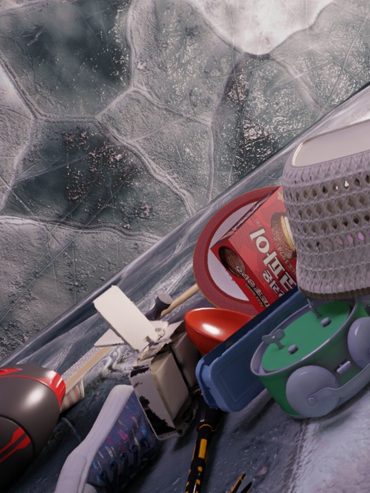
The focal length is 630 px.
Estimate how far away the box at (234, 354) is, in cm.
69.3
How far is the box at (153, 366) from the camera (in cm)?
76.1
